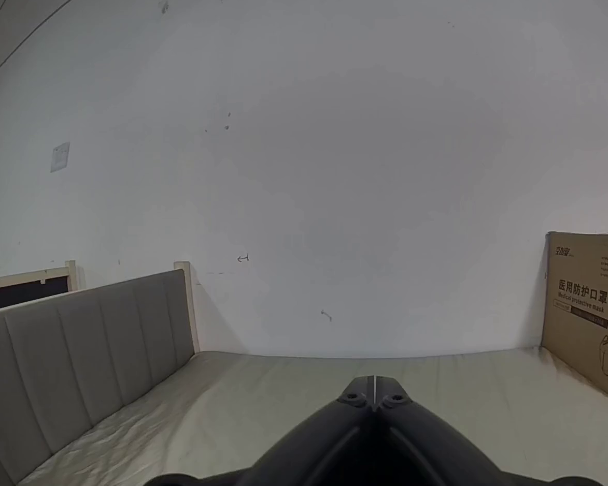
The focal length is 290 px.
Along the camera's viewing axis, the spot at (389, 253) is 107.0 cm out.
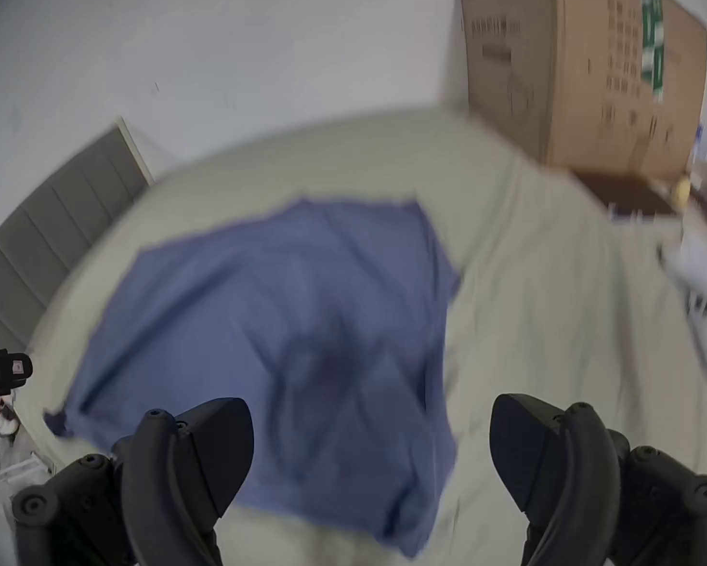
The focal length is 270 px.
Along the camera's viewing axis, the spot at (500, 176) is 41.2 cm out.
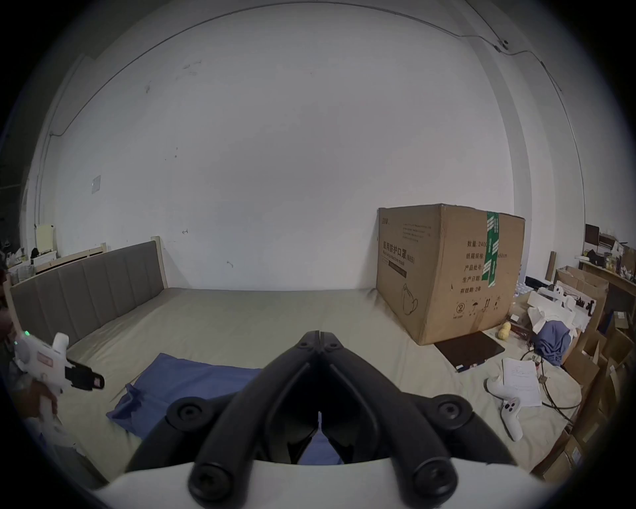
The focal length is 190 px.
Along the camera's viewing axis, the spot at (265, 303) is 95.8 cm out.
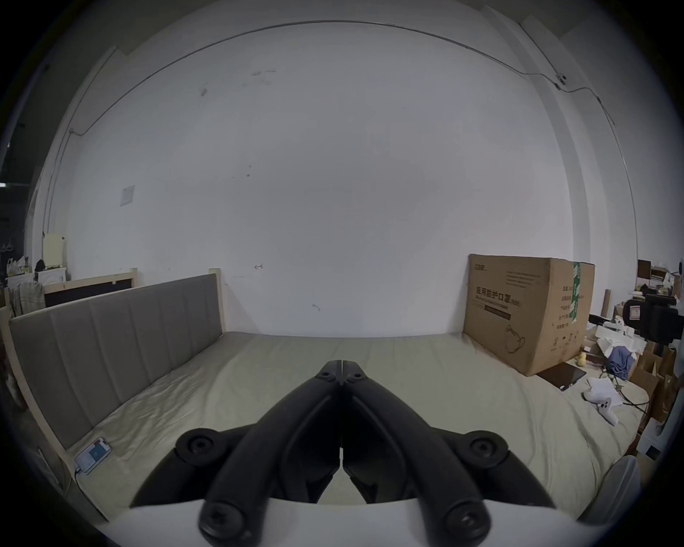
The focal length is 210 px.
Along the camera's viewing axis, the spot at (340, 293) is 113.4 cm out.
